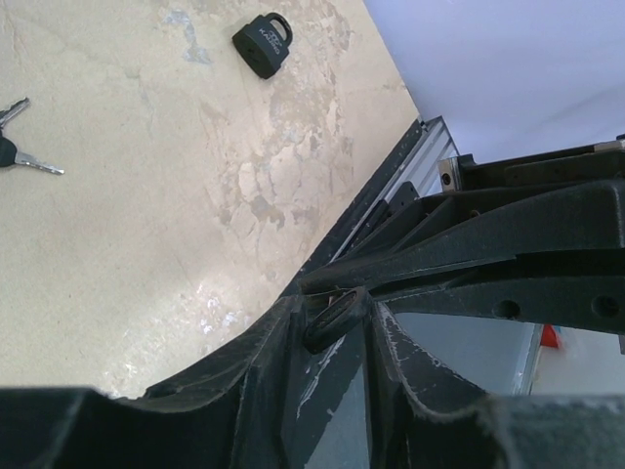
Tell me the sideways distance I'd have to cover to line up with the small black padlock.
[1] 94mm right
[2] 94mm left
[2]
how far forward along the tool axis is the key at (0, 155) relative to the finger tips
[1] 155mm
[2] 81mm
[1]
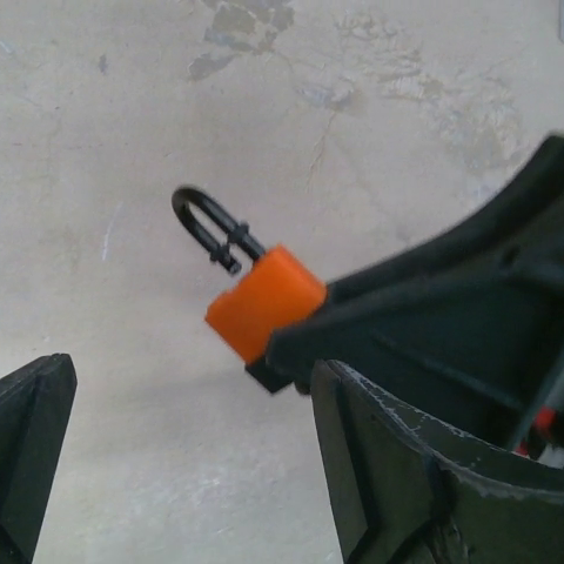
Tell me the sideways distance I'd have to cover to line up with the padlock.
[1] 28mm right
[2] 28mm left
[1]
how far forward along the tool axis is the padlock relative to the finger tips
[1] 165mm
[2] 77mm
[3] 36mm
[4] 353mm
[3]
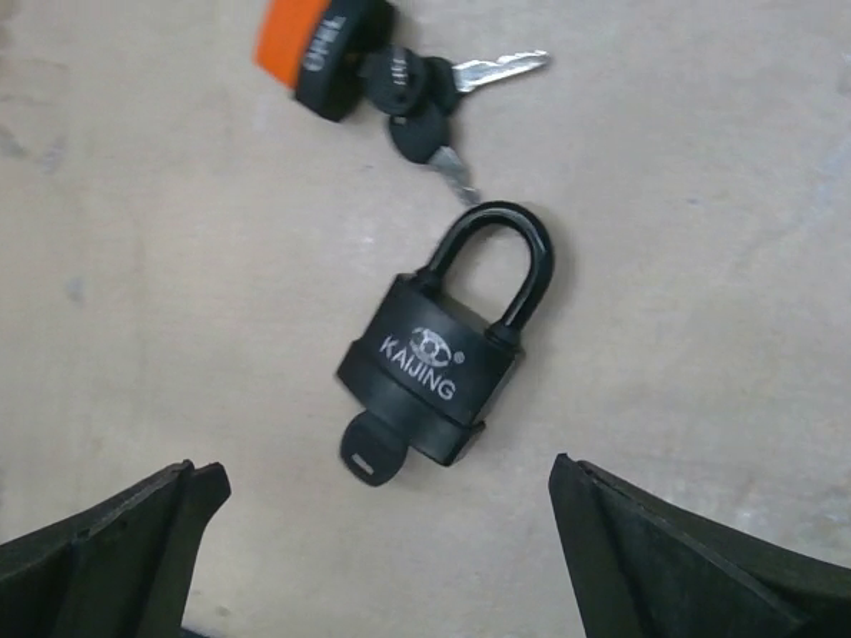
Tell me the sideways distance I'd have to cover to line up with the padlock at (429, 361). No need to be exact.
16mm right.
how far forward along the tool axis is the key at (421, 132) relative to the finger tips
[1] 28mm
[2] 124mm
[3] 58mm
[2]
